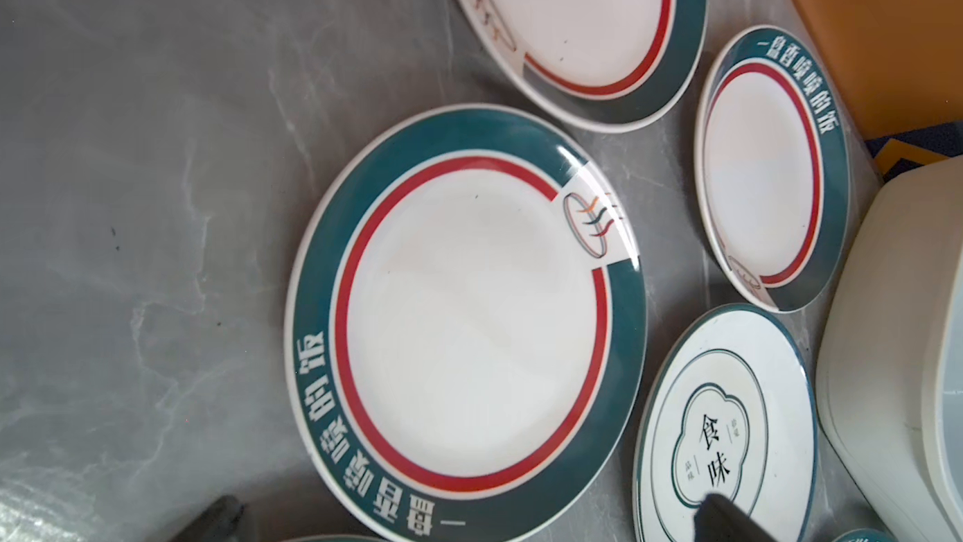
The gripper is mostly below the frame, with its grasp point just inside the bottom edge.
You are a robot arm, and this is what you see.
What depth does the camera see the plate seen at (468,292) at?
a) 12.3cm b) 17.4cm c) 24.6cm
Answer: c)
